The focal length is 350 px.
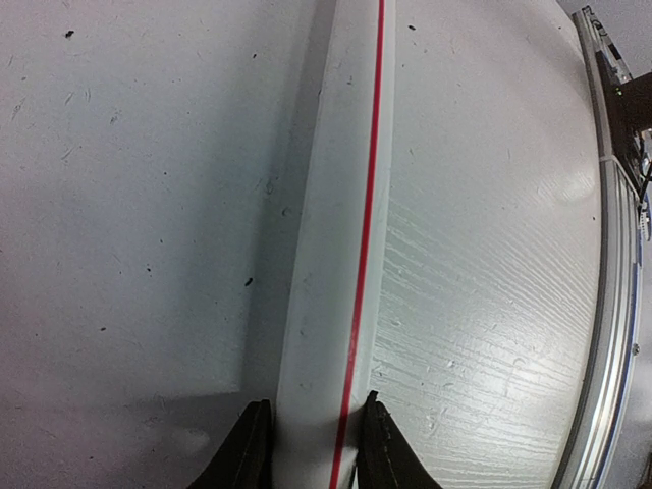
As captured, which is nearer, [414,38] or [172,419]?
[172,419]

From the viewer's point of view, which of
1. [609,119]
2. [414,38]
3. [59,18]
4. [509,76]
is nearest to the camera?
[59,18]

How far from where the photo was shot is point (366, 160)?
104 millimetres

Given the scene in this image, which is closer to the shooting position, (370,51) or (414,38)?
(370,51)

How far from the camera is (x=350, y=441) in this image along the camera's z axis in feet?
0.280

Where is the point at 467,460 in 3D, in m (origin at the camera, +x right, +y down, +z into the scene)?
(0.069, 0.103, 0.127)

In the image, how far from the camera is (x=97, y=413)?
2.91 inches

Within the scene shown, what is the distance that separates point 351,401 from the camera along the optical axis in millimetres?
88

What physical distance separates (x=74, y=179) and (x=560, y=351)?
0.256 m

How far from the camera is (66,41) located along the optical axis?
0.269 ft

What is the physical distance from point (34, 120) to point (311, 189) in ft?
0.297

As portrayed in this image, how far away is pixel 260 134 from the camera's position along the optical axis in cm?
10.8

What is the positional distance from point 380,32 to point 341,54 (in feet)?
0.071

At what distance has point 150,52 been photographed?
0.095 metres

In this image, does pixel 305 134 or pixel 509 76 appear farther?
pixel 509 76

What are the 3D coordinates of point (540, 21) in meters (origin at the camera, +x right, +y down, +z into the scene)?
(0.231, -0.224, 0.260)

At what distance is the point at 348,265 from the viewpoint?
9.6 cm

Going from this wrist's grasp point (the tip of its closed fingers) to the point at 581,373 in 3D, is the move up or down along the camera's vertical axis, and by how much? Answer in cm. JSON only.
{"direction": "down", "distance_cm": 4.6}

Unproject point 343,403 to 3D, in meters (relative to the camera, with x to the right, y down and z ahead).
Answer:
(0.007, 0.045, 0.087)

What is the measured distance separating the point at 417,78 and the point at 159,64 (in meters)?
0.112

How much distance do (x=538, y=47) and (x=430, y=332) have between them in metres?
0.281

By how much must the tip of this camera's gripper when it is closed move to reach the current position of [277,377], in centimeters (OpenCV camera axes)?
(-1.2, -1.0, 0.5)

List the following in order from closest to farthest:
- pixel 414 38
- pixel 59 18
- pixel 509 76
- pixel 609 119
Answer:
pixel 59 18 → pixel 414 38 → pixel 509 76 → pixel 609 119

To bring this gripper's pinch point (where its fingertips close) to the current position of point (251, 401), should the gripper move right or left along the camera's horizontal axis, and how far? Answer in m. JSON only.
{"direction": "left", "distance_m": 0.019}

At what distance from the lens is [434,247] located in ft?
0.436

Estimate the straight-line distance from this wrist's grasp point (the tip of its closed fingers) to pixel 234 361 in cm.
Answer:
2.9

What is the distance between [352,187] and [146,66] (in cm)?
7.8
